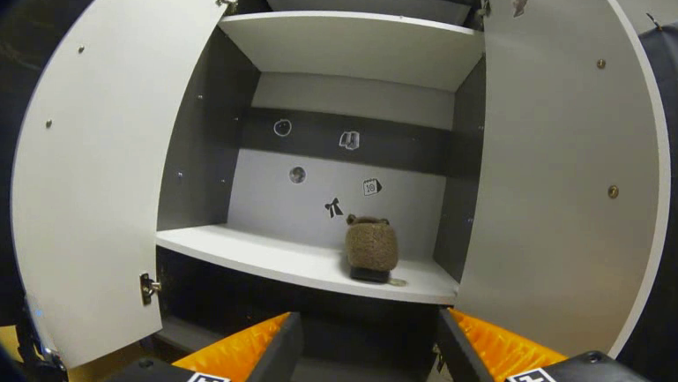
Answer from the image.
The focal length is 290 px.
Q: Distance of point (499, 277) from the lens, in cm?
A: Depth: 23.3 centimetres.
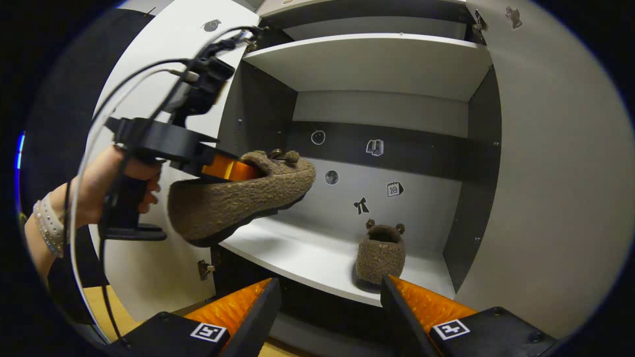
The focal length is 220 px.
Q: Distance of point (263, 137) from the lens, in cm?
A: Depth: 52.1 centimetres.
